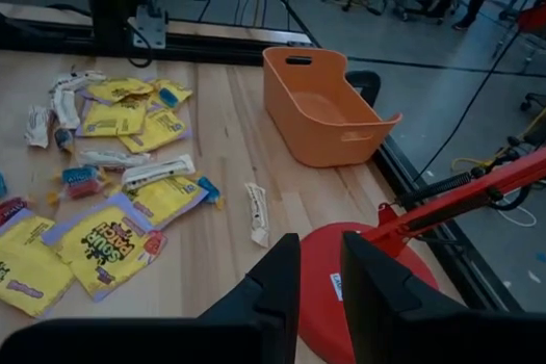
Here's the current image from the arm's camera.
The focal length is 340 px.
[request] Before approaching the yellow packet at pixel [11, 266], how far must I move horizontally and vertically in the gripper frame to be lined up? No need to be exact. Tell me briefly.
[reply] Move 22 centimetres left and 10 centimetres down.
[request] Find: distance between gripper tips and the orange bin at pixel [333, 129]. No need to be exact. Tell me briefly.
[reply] Looks like 30 centimetres.
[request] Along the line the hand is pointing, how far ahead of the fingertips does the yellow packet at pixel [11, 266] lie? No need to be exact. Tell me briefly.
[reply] I'd say 13 centimetres.
